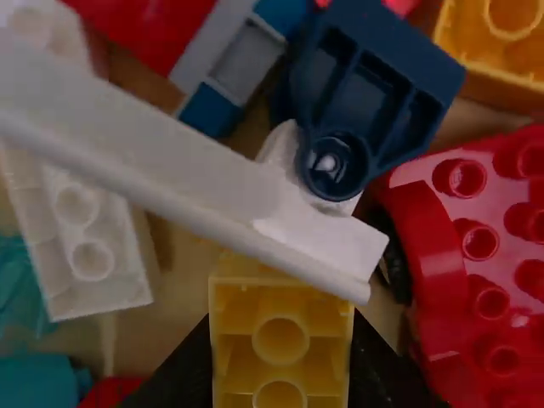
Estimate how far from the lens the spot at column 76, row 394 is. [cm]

Around 10.6 cm.

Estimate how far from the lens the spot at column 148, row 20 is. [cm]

Around 8.0 cm.

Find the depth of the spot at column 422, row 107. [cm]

Around 7.2 cm.

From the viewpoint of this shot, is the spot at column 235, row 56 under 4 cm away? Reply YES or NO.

NO.

